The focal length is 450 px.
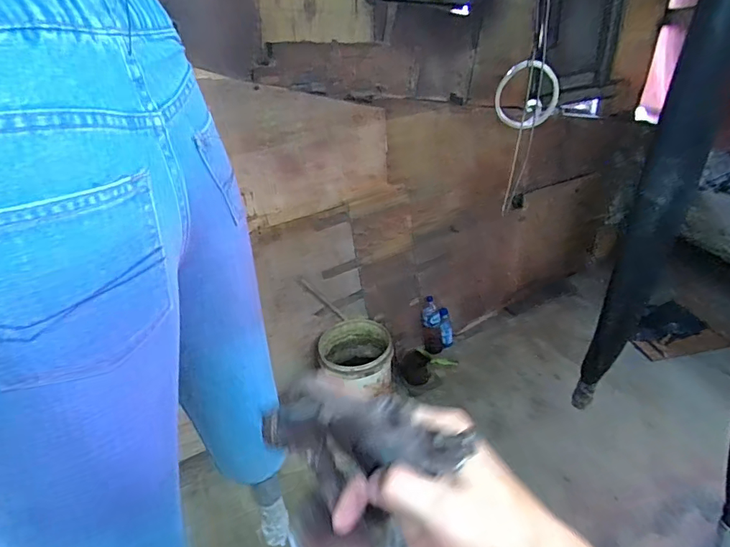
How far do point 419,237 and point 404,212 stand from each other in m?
0.164

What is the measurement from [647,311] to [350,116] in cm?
196.0

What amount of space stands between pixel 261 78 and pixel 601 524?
1902 millimetres

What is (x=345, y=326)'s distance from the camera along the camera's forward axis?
206.1cm

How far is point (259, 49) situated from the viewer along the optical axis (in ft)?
4.789

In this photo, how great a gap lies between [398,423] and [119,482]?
219mm

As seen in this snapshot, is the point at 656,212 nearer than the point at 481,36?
Yes

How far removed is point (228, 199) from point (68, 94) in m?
0.182

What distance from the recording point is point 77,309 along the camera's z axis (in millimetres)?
271

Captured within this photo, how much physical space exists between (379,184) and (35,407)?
5.590ft

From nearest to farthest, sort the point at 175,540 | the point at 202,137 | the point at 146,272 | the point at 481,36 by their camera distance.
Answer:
1. the point at 146,272
2. the point at 202,137
3. the point at 175,540
4. the point at 481,36

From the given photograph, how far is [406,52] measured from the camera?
1669 millimetres

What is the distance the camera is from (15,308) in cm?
24.9

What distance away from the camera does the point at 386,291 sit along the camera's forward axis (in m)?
2.185

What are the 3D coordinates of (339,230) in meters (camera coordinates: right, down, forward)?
(-0.109, -0.185, 1.932)

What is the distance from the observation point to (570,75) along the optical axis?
6.672 ft

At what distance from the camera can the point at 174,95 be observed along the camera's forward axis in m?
0.350

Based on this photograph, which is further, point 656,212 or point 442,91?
point 442,91

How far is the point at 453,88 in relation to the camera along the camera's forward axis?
188.9 cm

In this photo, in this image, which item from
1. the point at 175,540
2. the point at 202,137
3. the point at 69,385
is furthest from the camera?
the point at 175,540

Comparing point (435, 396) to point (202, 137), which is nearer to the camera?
point (202, 137)

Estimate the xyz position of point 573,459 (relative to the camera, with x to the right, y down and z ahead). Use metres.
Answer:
(0.836, 0.747, 1.826)

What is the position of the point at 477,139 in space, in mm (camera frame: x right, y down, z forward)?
(483, -576, 1951)
